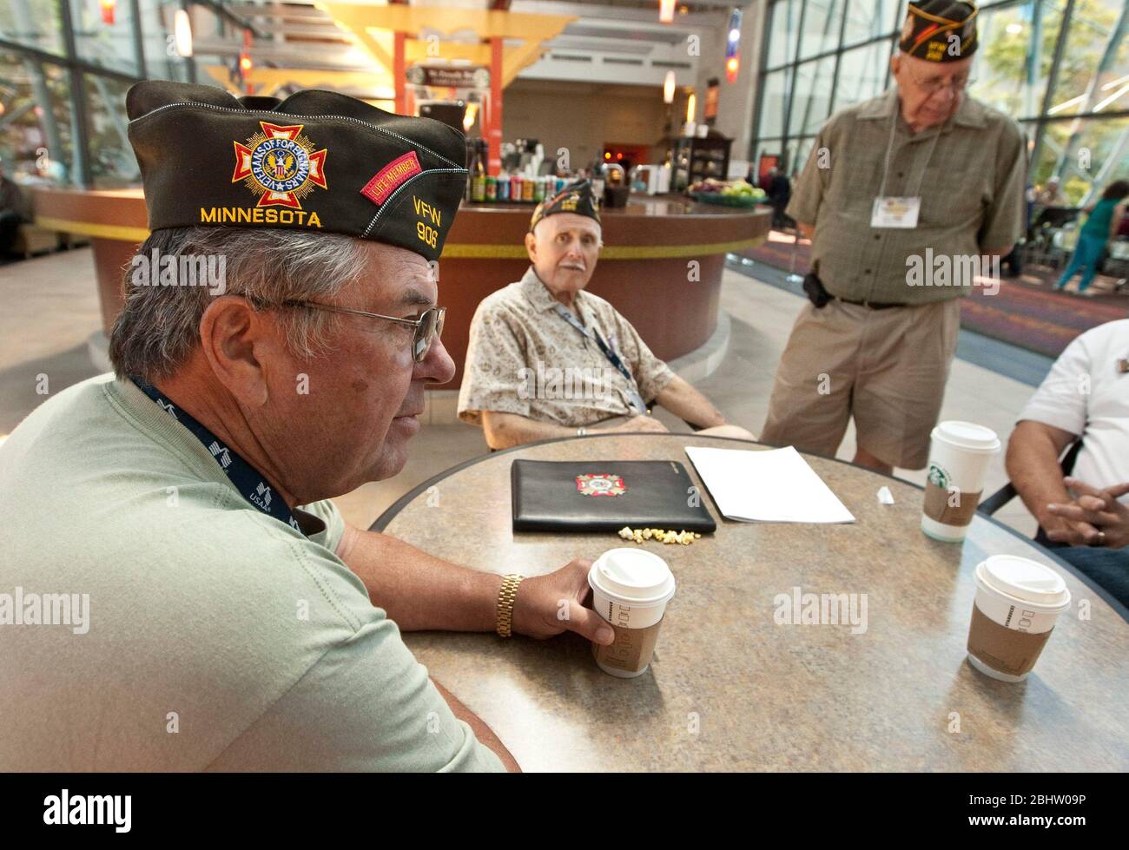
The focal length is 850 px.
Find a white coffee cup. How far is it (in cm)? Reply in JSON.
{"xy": [629, 606], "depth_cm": 75.3}
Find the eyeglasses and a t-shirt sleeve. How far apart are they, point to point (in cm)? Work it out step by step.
Eyeglasses: at (420, 324), depth ~ 72.9 cm
T-shirt sleeve: at (361, 717), depth ~ 53.2 cm
Gap in the image plane ~ 27.0 cm
Depth gap = 72.9 - 53.2 = 19.7 cm
Straight-line distance = sqrt(gap in the image plane**2 + depth gap**2) = sqrt(27.0**2 + 19.7**2) = 33.4 cm
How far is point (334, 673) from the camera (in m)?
0.526
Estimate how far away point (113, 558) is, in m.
0.527
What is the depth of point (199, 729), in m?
0.500
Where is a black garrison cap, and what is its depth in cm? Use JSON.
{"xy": [294, 165], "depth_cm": 66.5}
